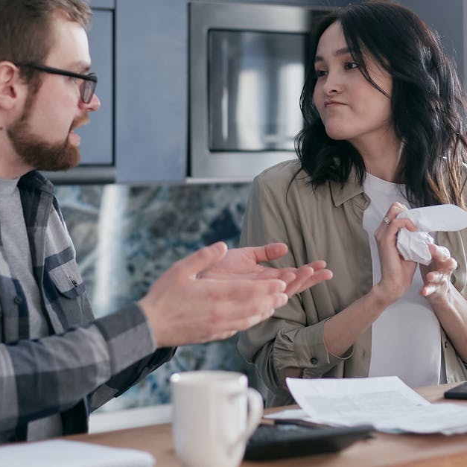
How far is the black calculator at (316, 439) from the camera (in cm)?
108.1
